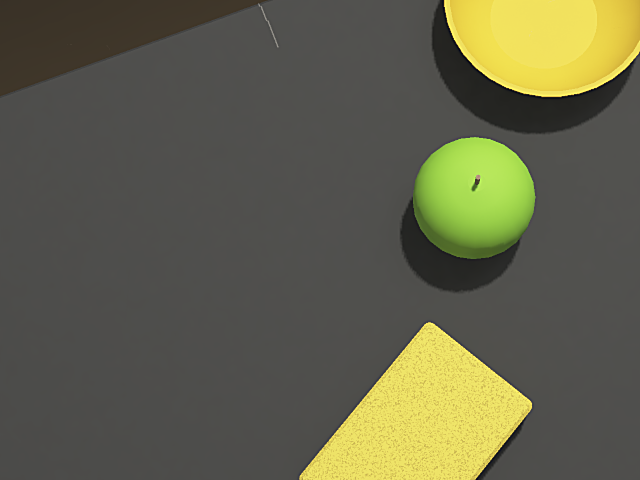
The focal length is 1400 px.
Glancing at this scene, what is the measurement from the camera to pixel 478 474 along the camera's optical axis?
72.3 centimetres

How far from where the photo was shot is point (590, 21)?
2.631 feet

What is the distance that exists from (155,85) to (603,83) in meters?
0.254

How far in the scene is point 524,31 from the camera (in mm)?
802

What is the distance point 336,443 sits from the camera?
2.391 ft

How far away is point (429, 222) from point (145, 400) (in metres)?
0.183

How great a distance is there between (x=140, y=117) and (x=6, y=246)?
105 millimetres

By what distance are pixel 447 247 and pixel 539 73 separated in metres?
0.125

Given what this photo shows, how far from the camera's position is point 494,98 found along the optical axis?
31.41 inches

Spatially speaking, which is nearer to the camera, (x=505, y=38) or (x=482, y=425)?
(x=482, y=425)

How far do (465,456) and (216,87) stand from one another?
255 mm

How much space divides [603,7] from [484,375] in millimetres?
228

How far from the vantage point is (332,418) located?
2.487 feet

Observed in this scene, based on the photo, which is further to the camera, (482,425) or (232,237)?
(232,237)

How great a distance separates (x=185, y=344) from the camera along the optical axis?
0.772m

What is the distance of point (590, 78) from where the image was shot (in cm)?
77.7

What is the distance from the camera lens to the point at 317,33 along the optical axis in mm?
812

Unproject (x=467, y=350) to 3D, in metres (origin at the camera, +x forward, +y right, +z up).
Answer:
(0.764, 0.080, -0.060)

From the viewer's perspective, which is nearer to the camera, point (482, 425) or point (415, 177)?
point (482, 425)

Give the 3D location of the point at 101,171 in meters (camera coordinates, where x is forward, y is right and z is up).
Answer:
(0.798, -0.124, 0.039)

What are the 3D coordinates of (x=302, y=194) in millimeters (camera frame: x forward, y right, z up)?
(789, -10, 26)
